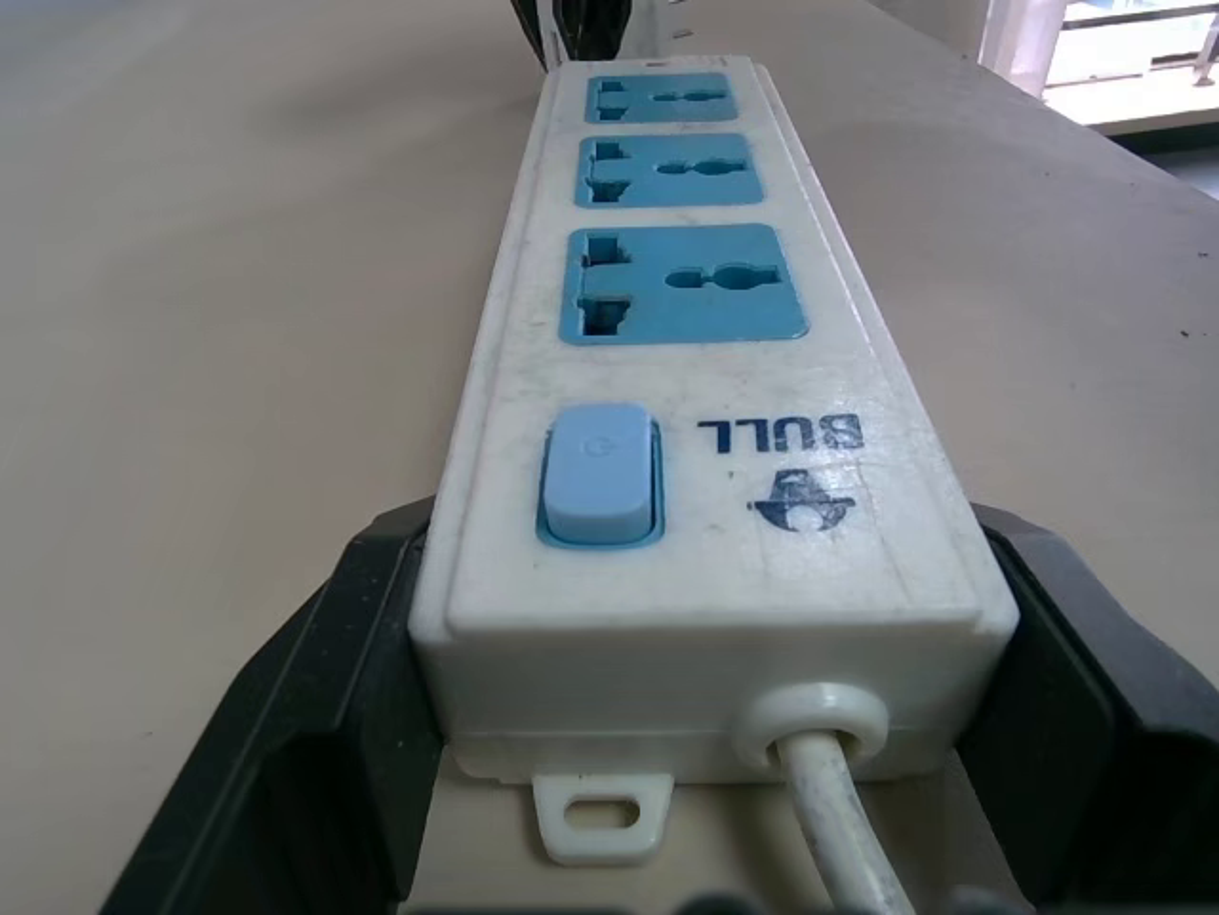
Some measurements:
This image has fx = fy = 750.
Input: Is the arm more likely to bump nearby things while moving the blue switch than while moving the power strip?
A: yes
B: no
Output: B: no
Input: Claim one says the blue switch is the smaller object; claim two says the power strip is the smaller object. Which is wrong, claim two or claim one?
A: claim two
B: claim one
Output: A: claim two
